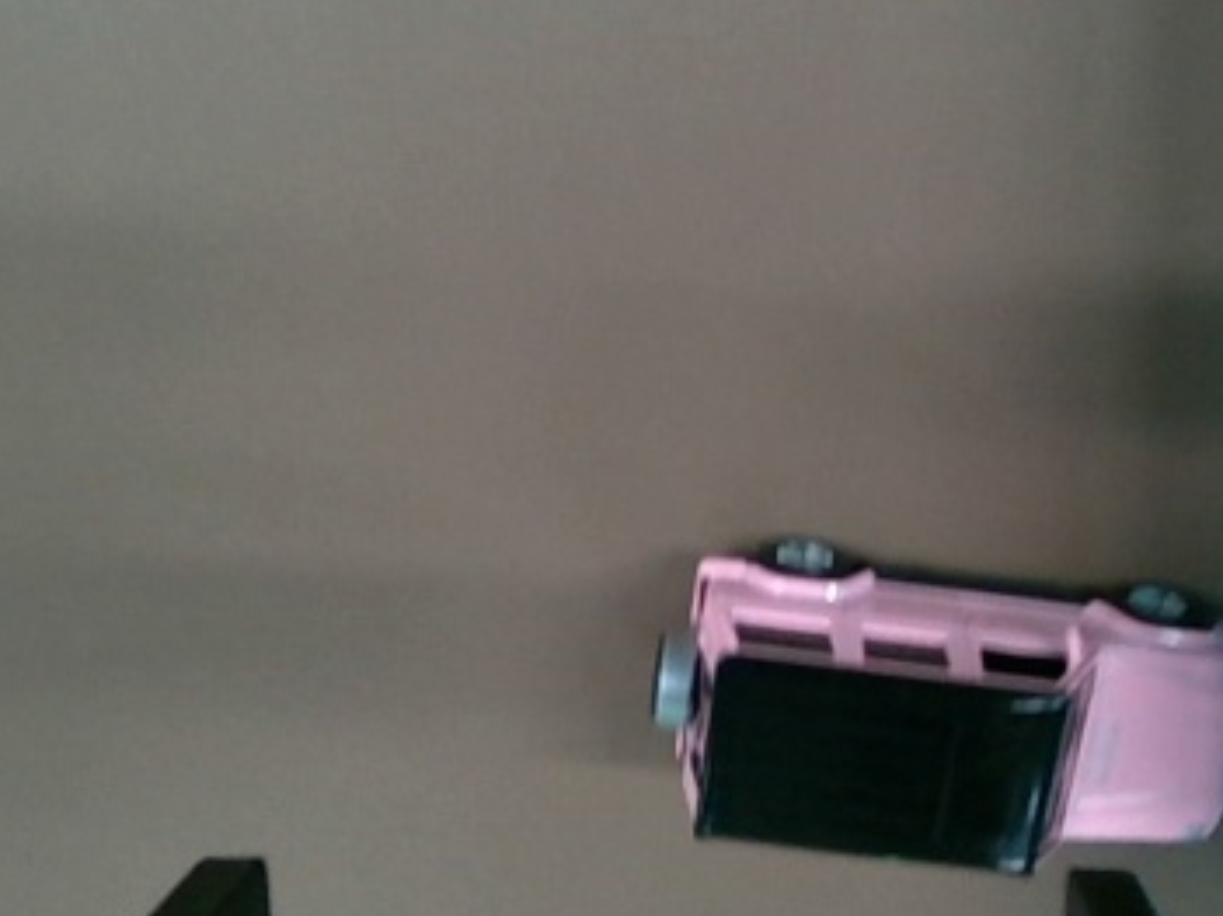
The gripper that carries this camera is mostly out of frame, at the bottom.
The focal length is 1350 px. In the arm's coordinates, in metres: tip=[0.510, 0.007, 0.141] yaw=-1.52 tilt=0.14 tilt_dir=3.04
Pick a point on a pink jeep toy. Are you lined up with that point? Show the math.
Pink jeep toy: at (966, 743)
Going straight down, the gripper lands at: (725, 511)
Error right in the image ≈ 0.048 m
Error up in the image ≈ -0.033 m
Image right, in the arm's axes = (cos(yaw), sin(yaw)) = (cos(-1.52), sin(-1.52)) = (0.051, -0.999)
Image up, in the arm's axes = (-sin(yaw), cos(yaw)) = (0.999, 0.051)
Move = error right × image right + error up × image up = 0.048 × (0.051, -0.999) + (-0.033) × (0.999, 0.051) = (-0.031, -0.050) m
Goal = tip + move = (0.510, 0.007) + (-0.031, -0.050) = (0.479, -0.043) m
Distance to move = √((-0.031)² + (-0.050)²) = 0.059 m
Lined up (within 0.02 m)? 0.059 ≥ 0.02, so no
